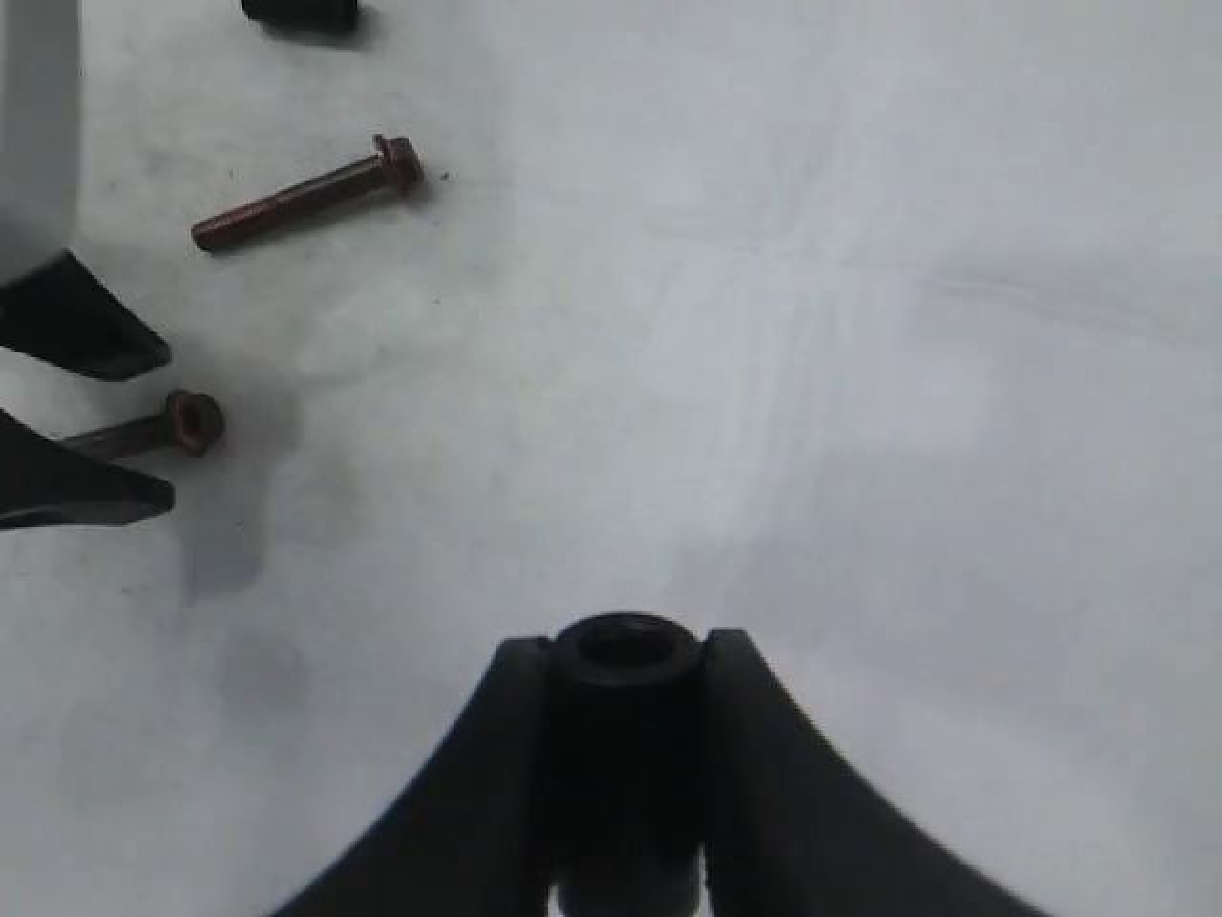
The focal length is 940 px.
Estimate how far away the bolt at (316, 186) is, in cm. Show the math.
True size ≈ 7.4 cm
Edges: (195, 224), (415, 156)
Size in the image = sqrt((415 - 195)^2 + (224 - 156)^2) = 230 px
Depth = focal length * true size / size in the image = 940 * 7.4 / 230 = 30.2 cm
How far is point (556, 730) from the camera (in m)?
0.102
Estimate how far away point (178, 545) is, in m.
0.287
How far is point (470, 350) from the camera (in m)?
0.299
